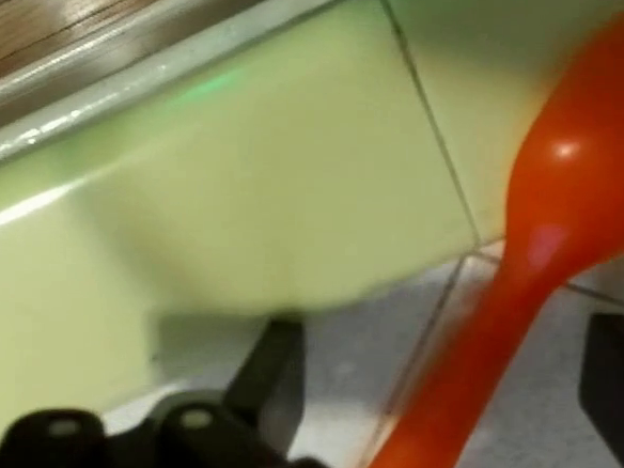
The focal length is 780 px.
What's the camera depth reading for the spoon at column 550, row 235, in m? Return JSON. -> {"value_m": 0.148}
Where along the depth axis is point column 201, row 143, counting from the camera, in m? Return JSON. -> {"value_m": 0.142}
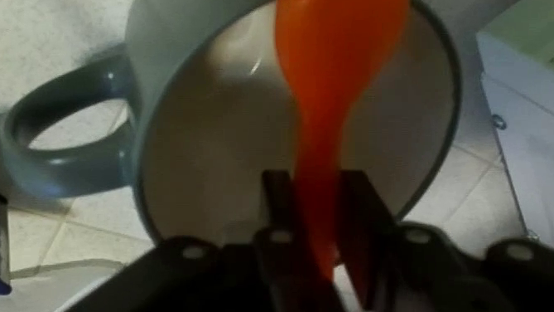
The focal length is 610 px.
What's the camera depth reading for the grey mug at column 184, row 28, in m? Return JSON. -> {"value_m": 0.155}
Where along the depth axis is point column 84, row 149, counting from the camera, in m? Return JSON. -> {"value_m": 0.155}
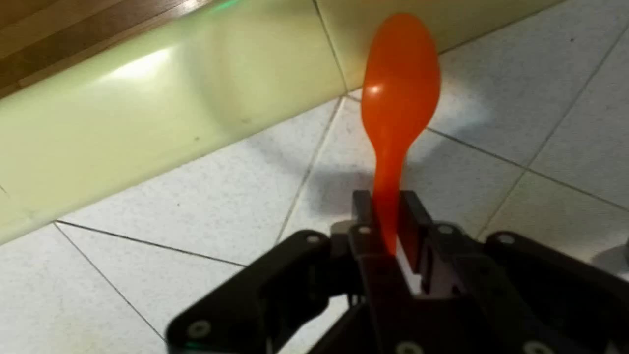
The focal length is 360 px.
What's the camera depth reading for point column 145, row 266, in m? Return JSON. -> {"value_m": 0.192}
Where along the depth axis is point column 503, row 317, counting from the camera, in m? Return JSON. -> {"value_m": 0.077}
